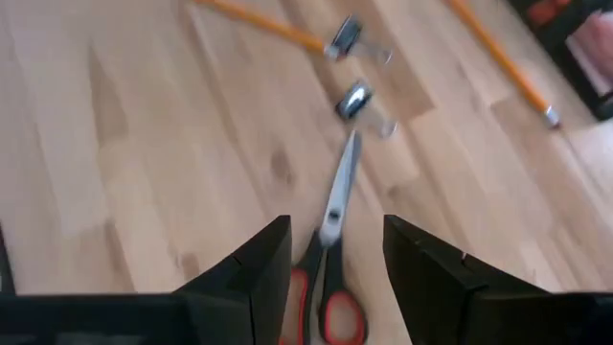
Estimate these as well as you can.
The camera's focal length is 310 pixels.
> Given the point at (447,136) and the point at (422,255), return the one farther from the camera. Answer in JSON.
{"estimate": "point at (447,136)"}
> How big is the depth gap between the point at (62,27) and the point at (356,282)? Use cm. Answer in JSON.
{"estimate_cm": 6.2}
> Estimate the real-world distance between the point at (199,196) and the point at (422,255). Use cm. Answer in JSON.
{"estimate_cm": 23.6}
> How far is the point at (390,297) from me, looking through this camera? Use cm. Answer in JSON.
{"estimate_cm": 25.0}
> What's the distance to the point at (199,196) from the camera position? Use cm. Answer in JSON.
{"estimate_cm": 27.4}
